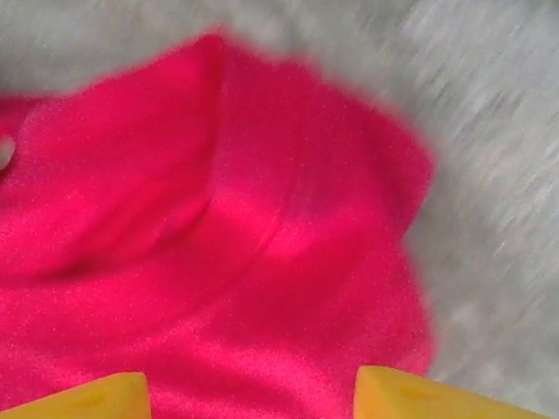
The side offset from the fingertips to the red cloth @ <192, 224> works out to 0.6 inches to the left.
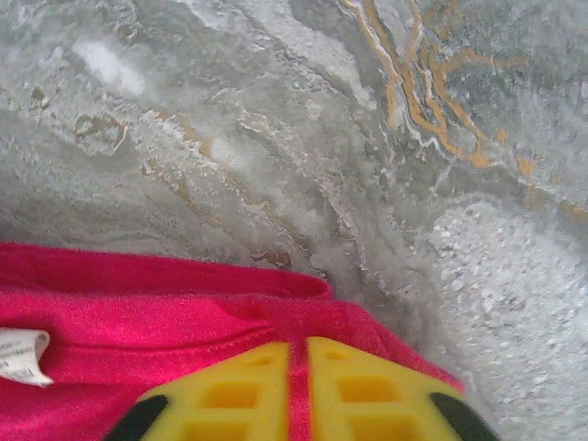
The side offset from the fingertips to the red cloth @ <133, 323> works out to 2.0 inches to the left.
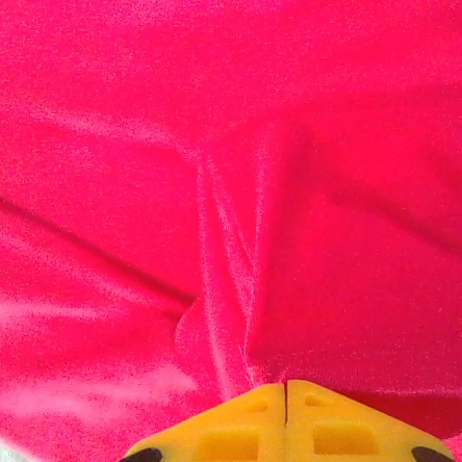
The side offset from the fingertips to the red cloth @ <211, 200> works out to 1.1 inches to the left.
